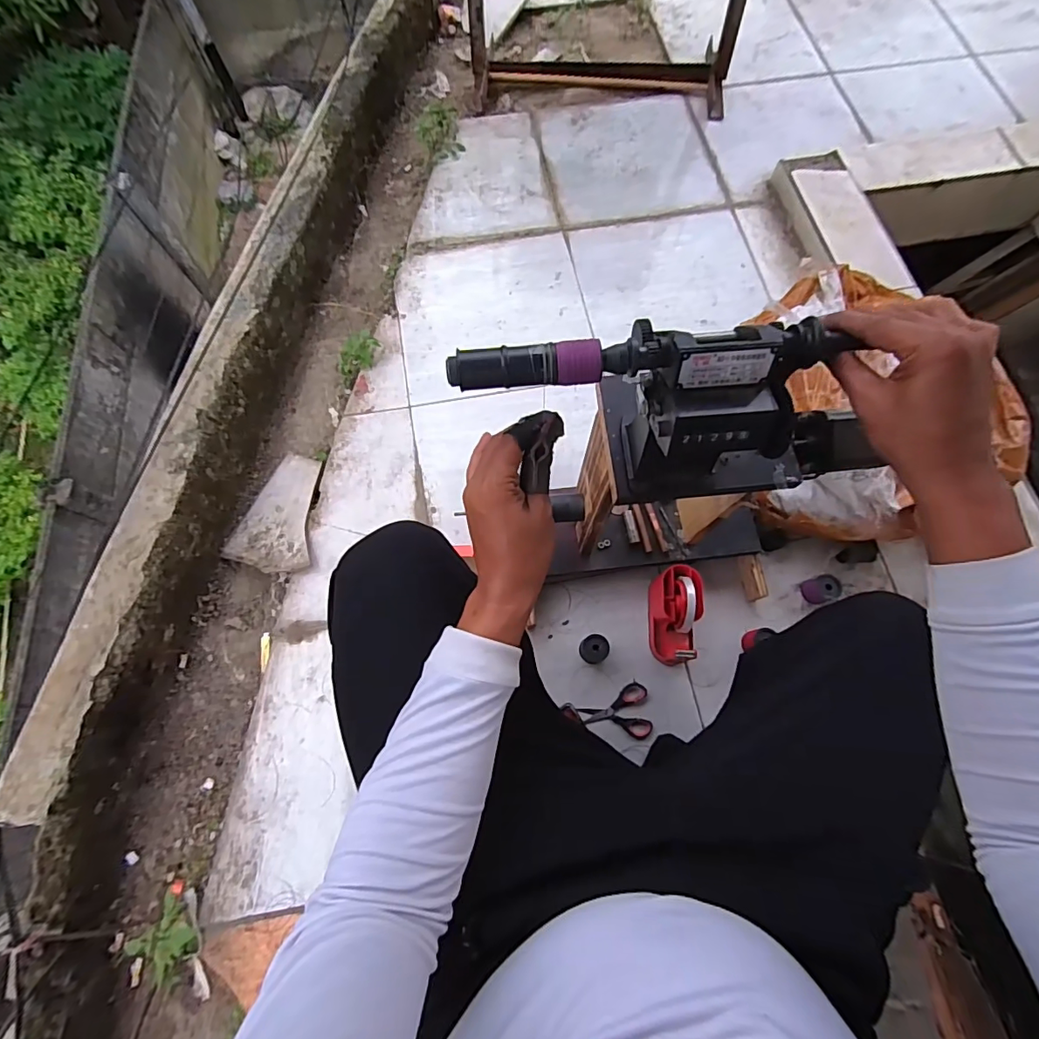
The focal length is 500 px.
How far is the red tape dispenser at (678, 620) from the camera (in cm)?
81.0
